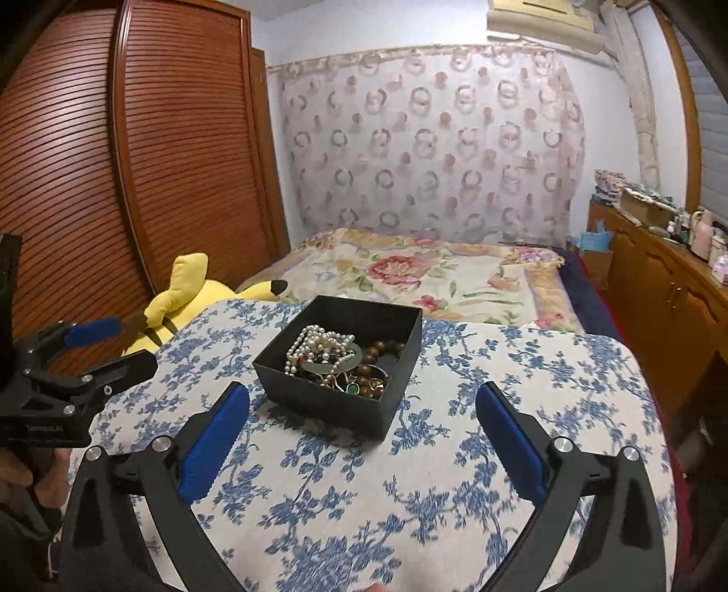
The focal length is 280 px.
From the viewpoint of this photo, the spot at (413, 391) is 0.27 m away.
Along the camera's viewing axis, the spot at (253, 155) is 1.13 m out.
In terms of distance to the camera, between the spot at (448, 163) and the spot at (475, 278) the larger belongs to the spot at (448, 163).
Between the spot at (241, 231) and the spot at (579, 228), the one lying at greater depth is the spot at (579, 228).
The z-distance from the camera to the spot at (448, 173) is 1.78 m.
A straight line from the spot at (241, 231) to the spot at (475, 278) would be 1.03 m long.
The spot at (448, 163) and the spot at (413, 391) are 1.93 m apart.
